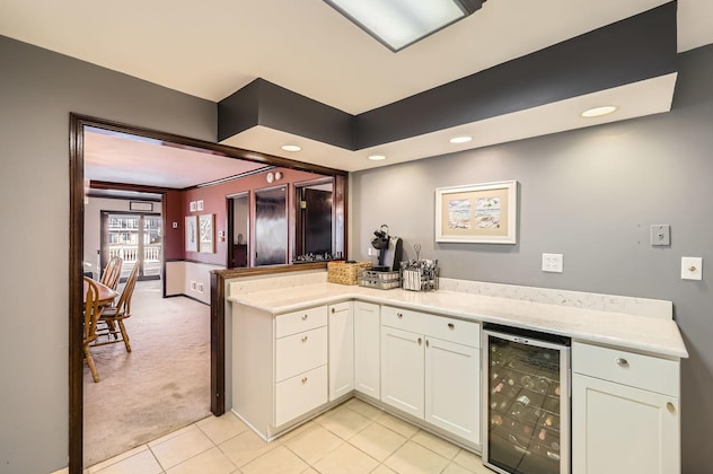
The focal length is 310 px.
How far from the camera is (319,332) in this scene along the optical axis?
2322mm

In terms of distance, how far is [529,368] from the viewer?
1.72 meters

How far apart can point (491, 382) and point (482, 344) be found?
218 mm

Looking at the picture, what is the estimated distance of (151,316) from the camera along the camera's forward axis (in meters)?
5.27

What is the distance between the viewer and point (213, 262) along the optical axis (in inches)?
236

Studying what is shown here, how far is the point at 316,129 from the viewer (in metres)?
2.36

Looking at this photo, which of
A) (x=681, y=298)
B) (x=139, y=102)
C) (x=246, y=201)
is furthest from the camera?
(x=246, y=201)

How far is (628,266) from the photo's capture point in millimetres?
1867

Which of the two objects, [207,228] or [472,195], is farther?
[207,228]

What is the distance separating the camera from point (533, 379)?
5.60 ft

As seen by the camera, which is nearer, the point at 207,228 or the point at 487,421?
the point at 487,421

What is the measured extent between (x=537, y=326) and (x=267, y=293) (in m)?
1.89

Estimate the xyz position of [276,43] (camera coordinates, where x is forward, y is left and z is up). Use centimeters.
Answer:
(166, 42, 102)

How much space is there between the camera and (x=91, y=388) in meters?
2.84

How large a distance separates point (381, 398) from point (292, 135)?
2049 millimetres

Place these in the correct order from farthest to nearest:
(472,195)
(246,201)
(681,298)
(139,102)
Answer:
(246,201) > (472,195) > (139,102) > (681,298)

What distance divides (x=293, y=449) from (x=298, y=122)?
7.17ft

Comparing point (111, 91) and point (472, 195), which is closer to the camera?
point (111, 91)

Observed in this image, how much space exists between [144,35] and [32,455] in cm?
227

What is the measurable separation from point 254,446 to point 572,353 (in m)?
1.98

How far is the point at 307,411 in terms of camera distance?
2260 millimetres

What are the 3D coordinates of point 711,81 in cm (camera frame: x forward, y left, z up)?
(164, -185, 81)

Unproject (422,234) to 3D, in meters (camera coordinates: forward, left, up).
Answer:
(2.84, -0.60, 0.02)
